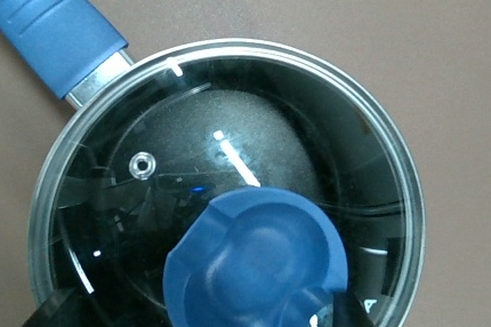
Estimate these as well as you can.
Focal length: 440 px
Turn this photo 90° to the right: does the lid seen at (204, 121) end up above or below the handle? Below
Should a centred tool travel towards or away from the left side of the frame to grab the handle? Towards
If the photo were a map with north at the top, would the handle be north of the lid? Yes
